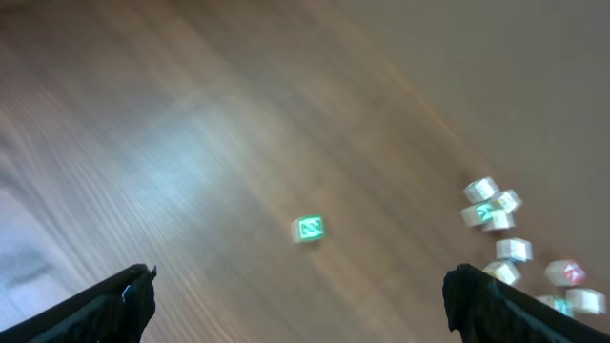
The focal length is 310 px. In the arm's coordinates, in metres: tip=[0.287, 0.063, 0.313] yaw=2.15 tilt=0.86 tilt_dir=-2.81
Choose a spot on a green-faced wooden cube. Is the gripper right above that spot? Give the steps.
Green-faced wooden cube: pixel (308, 225)
Where the gripper would land: (233, 288)
Error right in the picture ≈ 0.089 m
Error up in the picture ≈ 0.080 m
Picture right, in the arm's axes = (cos(yaw), sin(yaw)) = (cos(2.15), sin(2.15)) = (-0.547, 0.837)
Picture up, in the arm's axes = (-sin(yaw), cos(yaw)) = (-0.837, -0.547)
Move = error right × picture right + error up × picture up = 0.089 × (-0.547, 0.837) + 0.080 × (-0.837, -0.547) = (-0.116, 0.031) m
Goal = tip + move = (0.287, 0.063) + (-0.116, 0.031) = (0.171, 0.094) m
Length of the move = √((-0.116)² + 0.031²) = 0.120 m
Lined up (within 0.02 m)? 0.120 ≥ 0.02, so no
